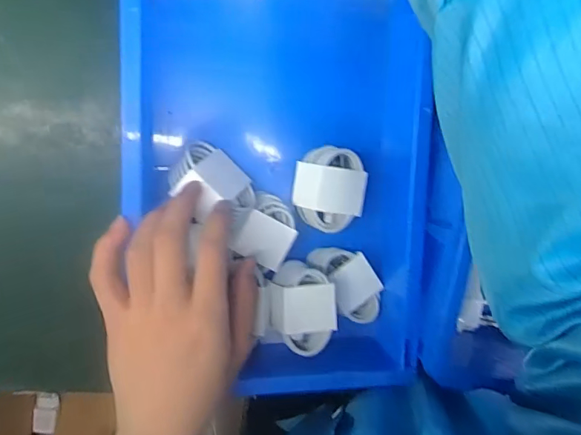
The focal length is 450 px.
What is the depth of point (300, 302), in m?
0.332
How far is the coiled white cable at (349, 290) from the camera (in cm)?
36.3
